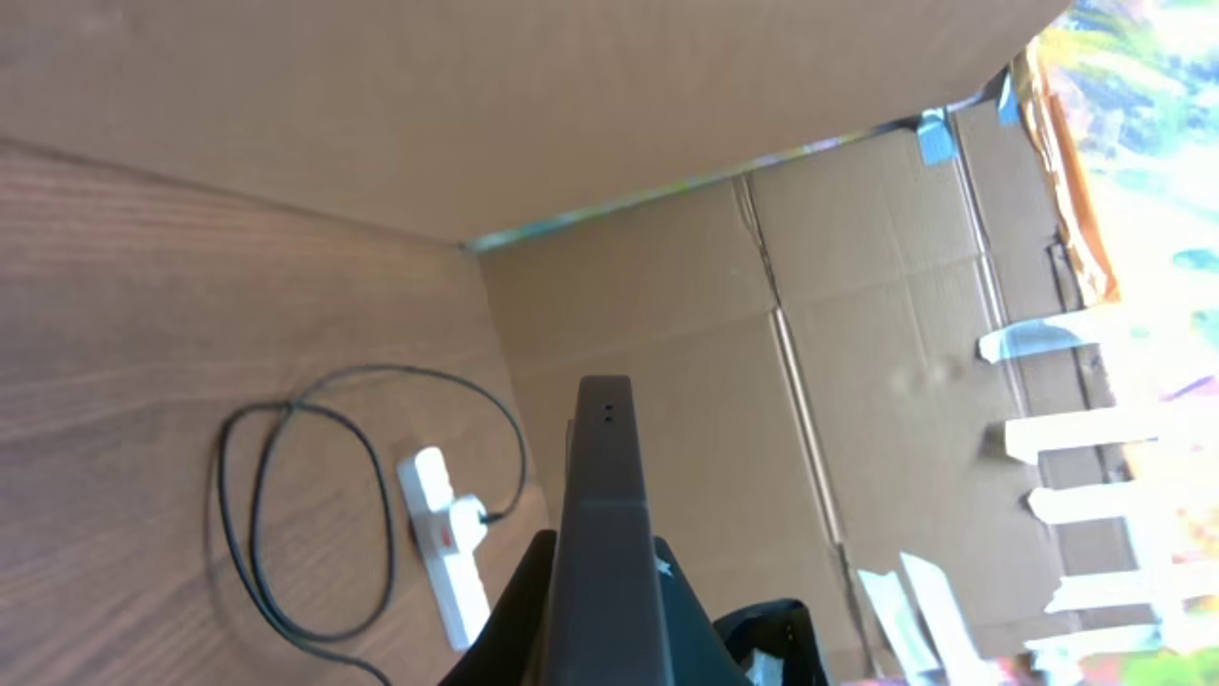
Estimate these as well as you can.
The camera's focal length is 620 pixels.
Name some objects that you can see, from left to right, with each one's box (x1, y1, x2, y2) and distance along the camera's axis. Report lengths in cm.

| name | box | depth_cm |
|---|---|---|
| brown cardboard sheet | [0, 0, 1067, 242] | 48.5 |
| white power strip | [398, 446, 490, 652] | 60.3 |
| brown cardboard sheet | [482, 183, 863, 678] | 96.4 |
| brown cardboard sheet | [750, 130, 1070, 656] | 91.4 |
| white tape strip | [857, 570, 941, 680] | 94.6 |
| white tape strip | [901, 553, 1004, 686] | 93.5 |
| blue tape strip | [916, 109, 958, 166] | 88.8 |
| brown cardboard sheet | [954, 103, 1150, 629] | 87.9 |
| white tape strip | [977, 305, 1133, 364] | 87.2 |
| blue tape strip | [998, 74, 1021, 126] | 87.0 |
| white tape strip | [1006, 398, 1219, 465] | 89.8 |
| white tape strip | [1025, 625, 1162, 661] | 90.8 |
| white tape strip | [1029, 482, 1141, 524] | 89.0 |
| white tape strip | [1046, 562, 1219, 614] | 88.2 |

